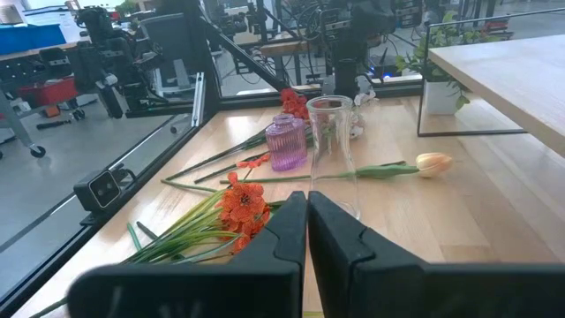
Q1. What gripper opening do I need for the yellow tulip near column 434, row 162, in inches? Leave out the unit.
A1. 1.2

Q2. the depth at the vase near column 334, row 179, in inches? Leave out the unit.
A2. 12.0

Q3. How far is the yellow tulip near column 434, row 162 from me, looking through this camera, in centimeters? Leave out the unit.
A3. 37.3

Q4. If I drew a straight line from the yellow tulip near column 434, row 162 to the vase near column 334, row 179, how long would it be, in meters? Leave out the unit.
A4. 0.162

